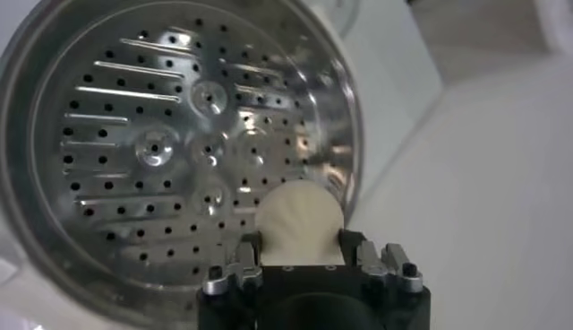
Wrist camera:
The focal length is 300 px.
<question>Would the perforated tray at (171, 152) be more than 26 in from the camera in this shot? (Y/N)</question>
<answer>N</answer>
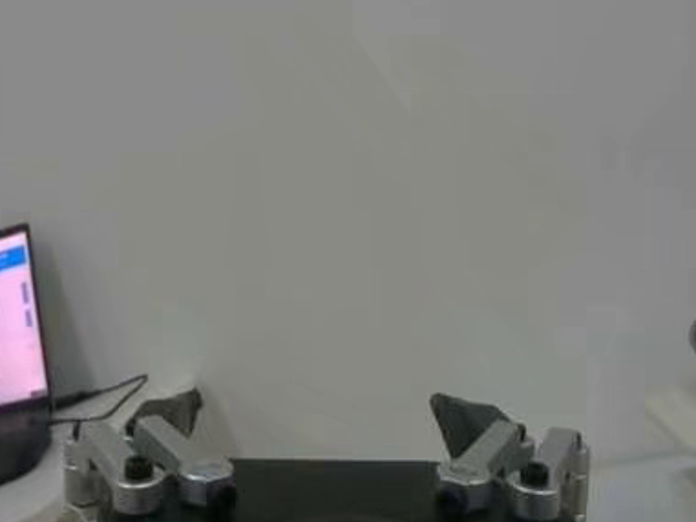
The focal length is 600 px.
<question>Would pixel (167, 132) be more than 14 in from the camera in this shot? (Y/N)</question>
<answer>Y</answer>
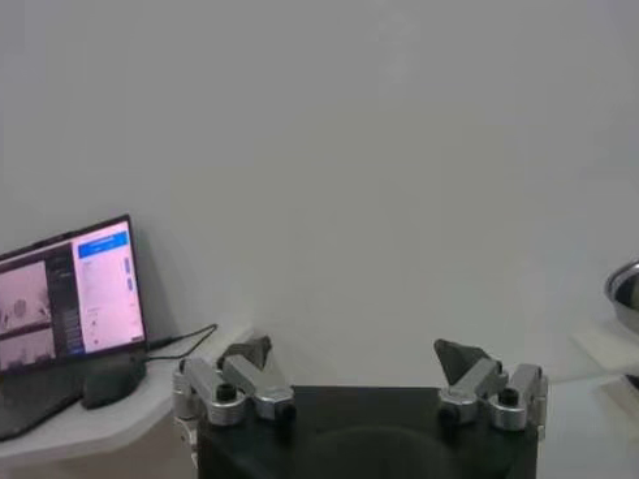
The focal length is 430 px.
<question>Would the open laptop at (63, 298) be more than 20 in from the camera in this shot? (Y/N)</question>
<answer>Y</answer>
